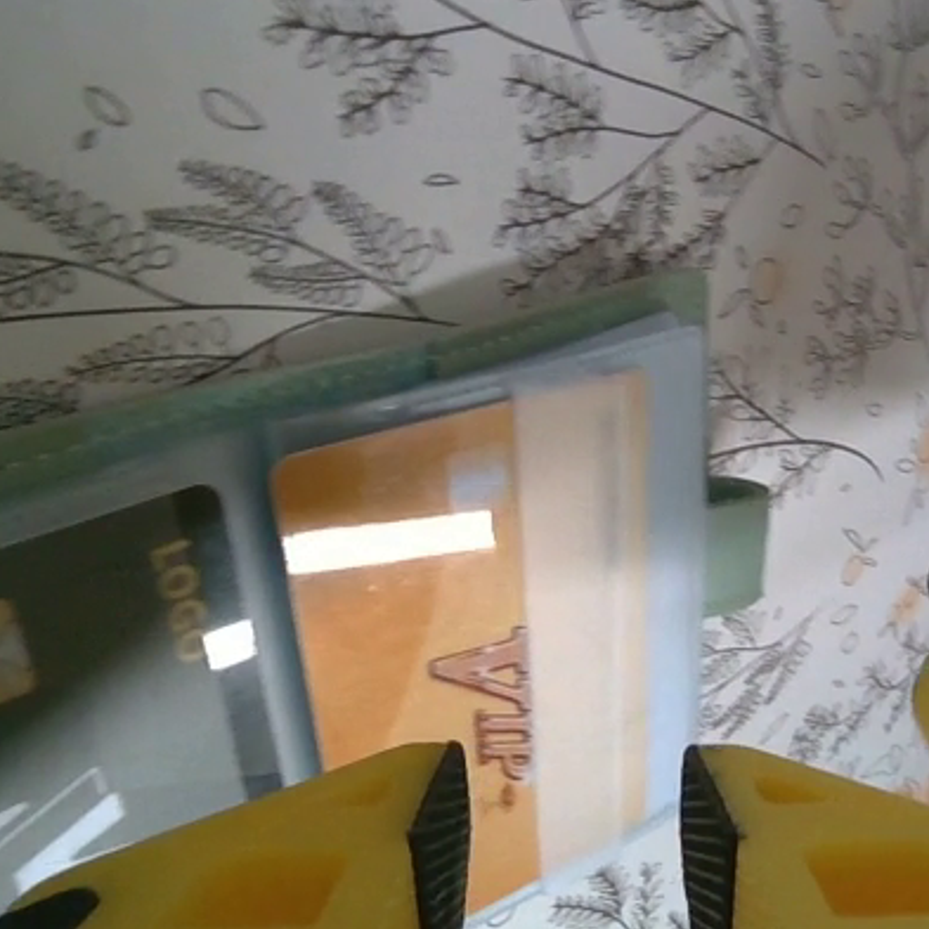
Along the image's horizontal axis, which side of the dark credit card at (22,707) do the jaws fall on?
right
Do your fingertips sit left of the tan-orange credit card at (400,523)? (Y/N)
N
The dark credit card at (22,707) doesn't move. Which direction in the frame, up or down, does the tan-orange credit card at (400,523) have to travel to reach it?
down
